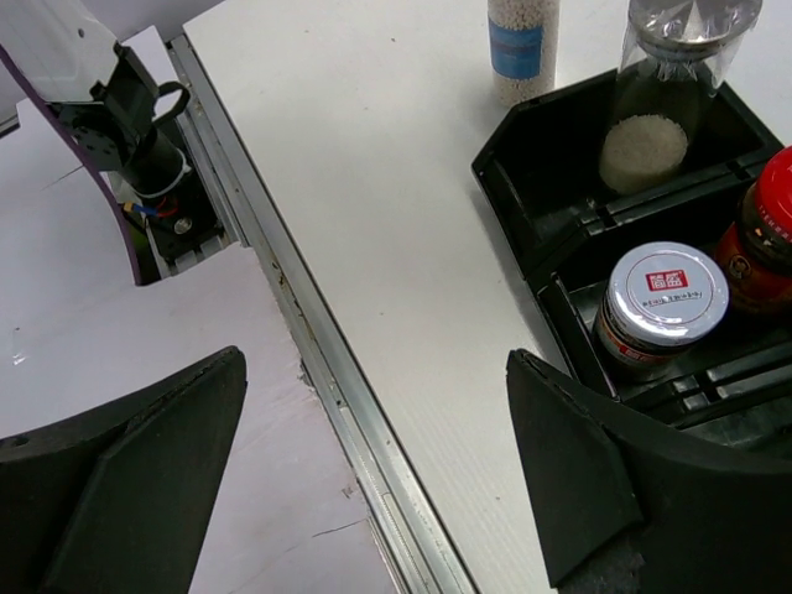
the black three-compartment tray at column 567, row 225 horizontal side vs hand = Right.
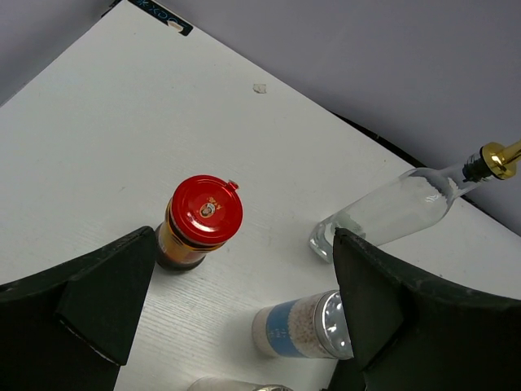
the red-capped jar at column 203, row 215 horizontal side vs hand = Left.
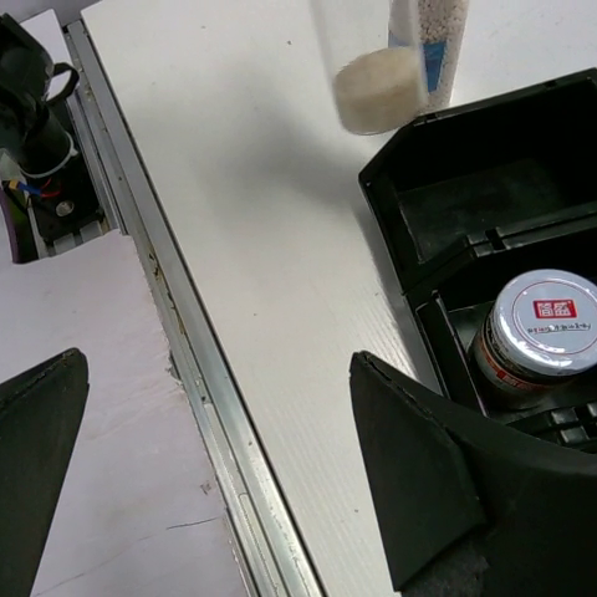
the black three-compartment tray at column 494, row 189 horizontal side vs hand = Right.
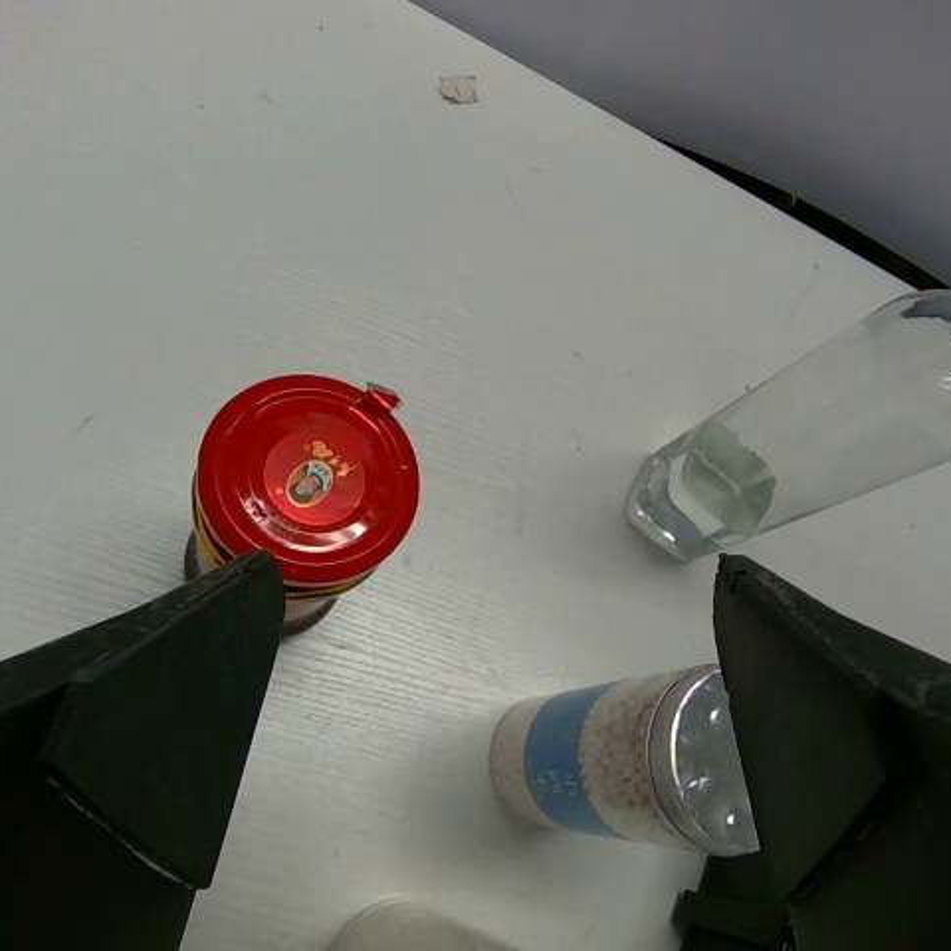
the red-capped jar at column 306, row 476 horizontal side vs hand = Left.
